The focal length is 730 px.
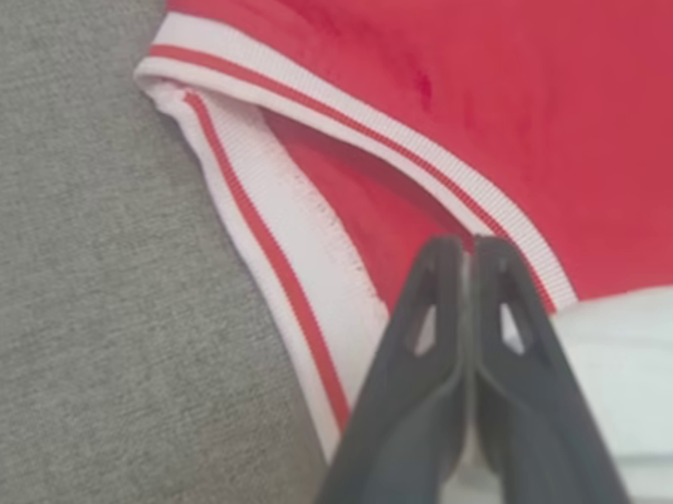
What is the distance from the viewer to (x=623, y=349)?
12.4 centimetres

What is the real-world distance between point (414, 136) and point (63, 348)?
84 mm

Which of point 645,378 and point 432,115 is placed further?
point 432,115

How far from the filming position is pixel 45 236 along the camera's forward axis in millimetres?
163

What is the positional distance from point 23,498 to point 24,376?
0.022 m

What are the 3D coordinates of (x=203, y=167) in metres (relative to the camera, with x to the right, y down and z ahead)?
(-0.028, -0.018, 0.165)

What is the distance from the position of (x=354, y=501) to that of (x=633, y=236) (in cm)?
12.7

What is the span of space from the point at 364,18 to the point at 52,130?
2.93 inches

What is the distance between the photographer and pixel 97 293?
0.159m

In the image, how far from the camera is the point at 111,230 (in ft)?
0.538

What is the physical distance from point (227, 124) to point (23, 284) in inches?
2.04

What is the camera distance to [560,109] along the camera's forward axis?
0.590 ft

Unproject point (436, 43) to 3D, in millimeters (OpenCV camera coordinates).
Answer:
(24, -52, 179)

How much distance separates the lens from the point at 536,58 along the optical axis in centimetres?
18.3

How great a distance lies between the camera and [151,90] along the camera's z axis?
17.1cm

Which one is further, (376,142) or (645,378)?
(376,142)

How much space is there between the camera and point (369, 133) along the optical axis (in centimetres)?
16.6

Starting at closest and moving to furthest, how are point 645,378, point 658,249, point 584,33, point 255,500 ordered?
1. point 645,378
2. point 255,500
3. point 658,249
4. point 584,33

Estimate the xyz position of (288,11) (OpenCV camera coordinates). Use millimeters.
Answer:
(-11, -59, 180)

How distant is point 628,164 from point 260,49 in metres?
0.094

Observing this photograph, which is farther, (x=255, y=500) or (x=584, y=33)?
(x=584, y=33)

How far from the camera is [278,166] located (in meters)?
0.168

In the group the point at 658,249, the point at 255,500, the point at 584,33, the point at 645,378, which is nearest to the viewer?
the point at 645,378
